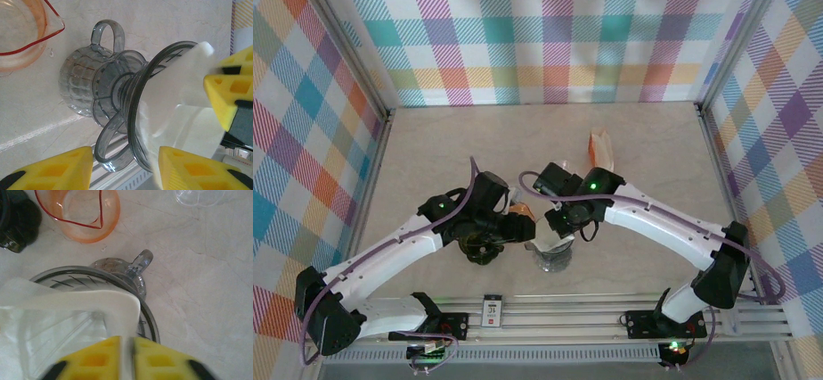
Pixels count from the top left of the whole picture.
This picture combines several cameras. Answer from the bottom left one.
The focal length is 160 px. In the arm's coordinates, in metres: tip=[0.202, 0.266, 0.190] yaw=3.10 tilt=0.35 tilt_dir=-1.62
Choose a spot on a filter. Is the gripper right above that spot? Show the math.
Filter: pixel (98, 302)
Where the gripper would land: (126, 294)
Error right in the image ≈ -0.016 m
Error up in the image ≈ 0.025 m (as if seen from straight overhead; perspective puts the point's pixel below the landing spot)
Image right, in the arm's axes = (cos(yaw), sin(yaw)) = (cos(3.10), sin(3.10)) = (-0.999, 0.042)
Image up, in the arm's axes = (-sin(yaw), cos(yaw)) = (-0.042, -0.999)
Move = error right × image right + error up × image up = -0.016 × (-0.999, 0.042) + 0.025 × (-0.042, -0.999) = (0.015, -0.026) m
Goal = tip + move = (0.202, 0.266) + (0.015, -0.026) = (0.217, 0.240) m
Length of the move = √(0.015² + (-0.026)²) = 0.030 m
Lined up (within 0.02 m)? 0.030 ≥ 0.02, so no
